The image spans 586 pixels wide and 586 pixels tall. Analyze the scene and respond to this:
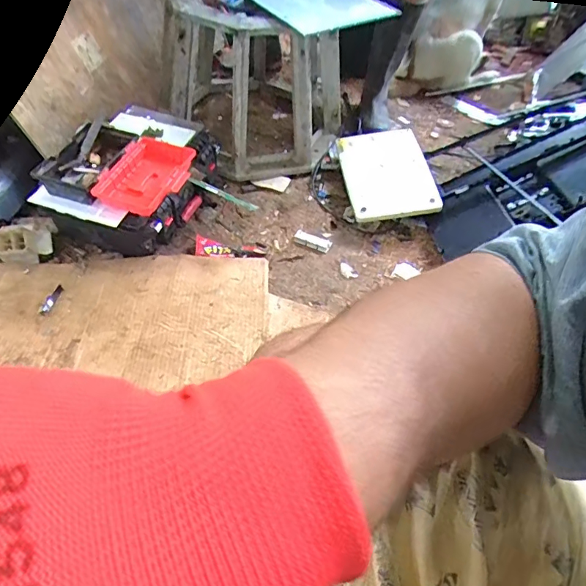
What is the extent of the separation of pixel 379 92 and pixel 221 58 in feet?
1.725

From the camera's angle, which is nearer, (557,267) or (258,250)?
(557,267)

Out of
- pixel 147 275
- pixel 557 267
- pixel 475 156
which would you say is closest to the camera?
pixel 557 267

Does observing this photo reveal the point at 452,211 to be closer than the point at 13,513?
No

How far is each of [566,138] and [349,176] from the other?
51.8cm

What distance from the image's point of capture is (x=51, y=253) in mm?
1034

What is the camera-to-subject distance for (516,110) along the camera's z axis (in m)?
1.328

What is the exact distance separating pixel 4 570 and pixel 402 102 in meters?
1.482

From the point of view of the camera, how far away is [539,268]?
245 mm

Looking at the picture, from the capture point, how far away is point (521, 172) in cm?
109.1

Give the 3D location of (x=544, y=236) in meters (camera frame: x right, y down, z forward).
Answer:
(0.139, -0.031, 0.258)

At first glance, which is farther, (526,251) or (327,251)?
(327,251)

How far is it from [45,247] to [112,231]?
0.655 ft

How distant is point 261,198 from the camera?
116.2 cm

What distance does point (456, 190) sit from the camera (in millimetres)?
1090

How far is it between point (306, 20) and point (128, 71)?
47.8cm

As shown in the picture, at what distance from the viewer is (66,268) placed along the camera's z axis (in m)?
0.990

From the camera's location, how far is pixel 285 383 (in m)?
0.134

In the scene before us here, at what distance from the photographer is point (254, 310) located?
0.907 metres

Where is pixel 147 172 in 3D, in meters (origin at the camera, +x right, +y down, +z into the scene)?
(-0.299, -0.247, 0.961)

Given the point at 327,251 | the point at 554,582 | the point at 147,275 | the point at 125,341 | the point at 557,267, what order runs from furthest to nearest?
the point at 327,251
the point at 147,275
the point at 125,341
the point at 554,582
the point at 557,267

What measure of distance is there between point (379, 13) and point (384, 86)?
0.971ft

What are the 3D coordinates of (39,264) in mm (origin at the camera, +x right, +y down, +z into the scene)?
(-550, -63, 1014)
